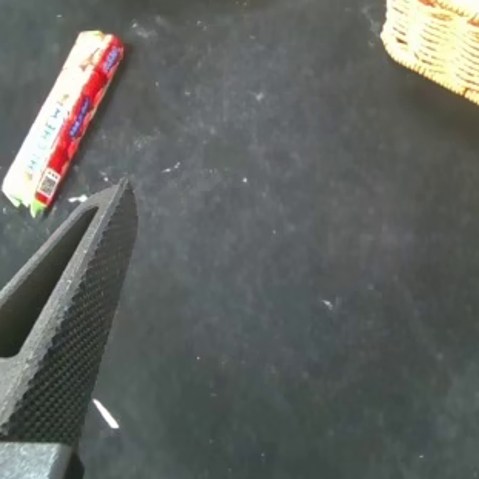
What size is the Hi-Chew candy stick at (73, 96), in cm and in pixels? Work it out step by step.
True size: about 13.0 cm
Edge pixels: (21, 204), (104, 34)
Size in pixels = sqrt((104 - 21)^2 + (204 - 34)^2) = 189 px
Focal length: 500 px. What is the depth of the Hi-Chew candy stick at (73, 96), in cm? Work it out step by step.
Depth = focal length * true size / size in pixels = 500 * 13.0 / 189 = 34.4 cm
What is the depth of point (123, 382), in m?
0.28
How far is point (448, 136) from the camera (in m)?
0.28
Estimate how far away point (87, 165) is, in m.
0.33
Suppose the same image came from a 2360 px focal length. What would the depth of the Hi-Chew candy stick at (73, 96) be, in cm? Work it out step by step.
Depth = focal length * true size / size in pixels = 2360 * 13.0 / 189 = 162.3 cm
